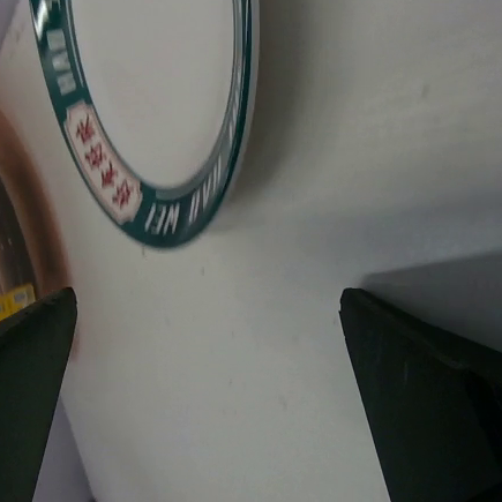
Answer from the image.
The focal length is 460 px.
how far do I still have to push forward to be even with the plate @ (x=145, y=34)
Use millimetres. 110 millimetres
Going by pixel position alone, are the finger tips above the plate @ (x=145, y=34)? no
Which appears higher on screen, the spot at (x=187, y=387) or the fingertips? the fingertips
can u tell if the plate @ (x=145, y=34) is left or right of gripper left
